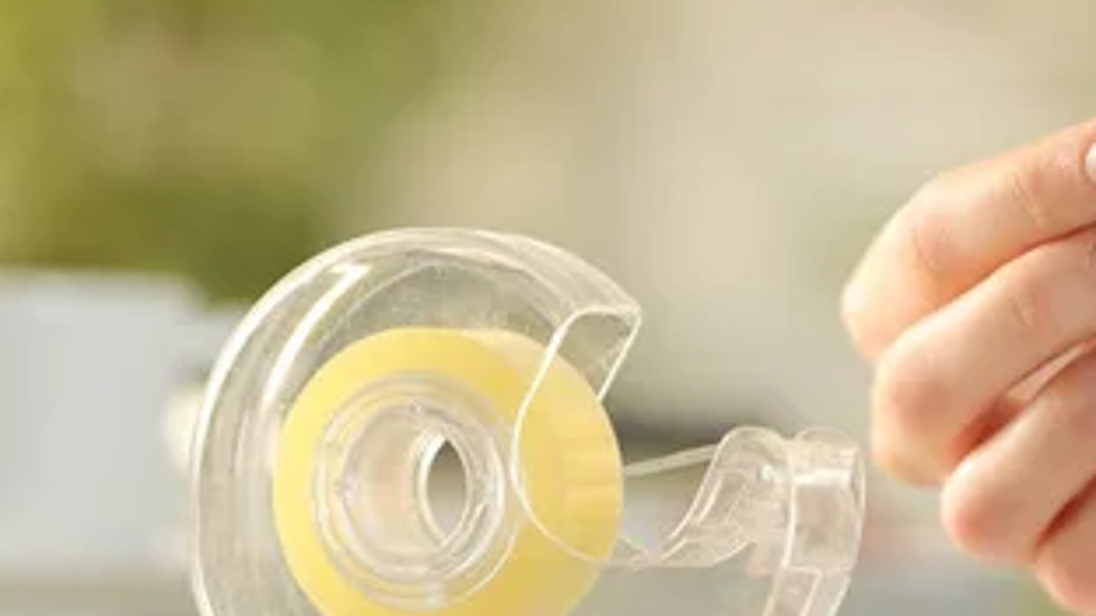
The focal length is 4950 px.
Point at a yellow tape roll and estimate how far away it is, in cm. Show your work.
Pixel: (516, 540)
Opposite edges: (274, 484), (621, 491)
Size in the image = √((621 - 274)² + (491 - 484)²) = 347 px
Actual size ≈ 4.9 cm
Distance = focal length · actual size / size in the image = 4950 · 4.9 / 347 = 69.9 cm
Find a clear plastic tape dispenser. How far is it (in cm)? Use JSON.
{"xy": [495, 512], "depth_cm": 68.9}
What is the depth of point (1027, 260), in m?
0.734
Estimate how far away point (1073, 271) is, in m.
0.724
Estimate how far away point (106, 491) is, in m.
0.993
